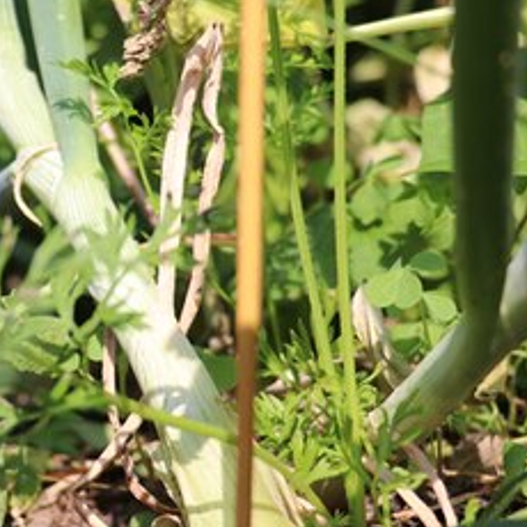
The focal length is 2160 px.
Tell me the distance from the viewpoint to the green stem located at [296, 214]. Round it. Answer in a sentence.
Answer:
I'd say 48 cm.
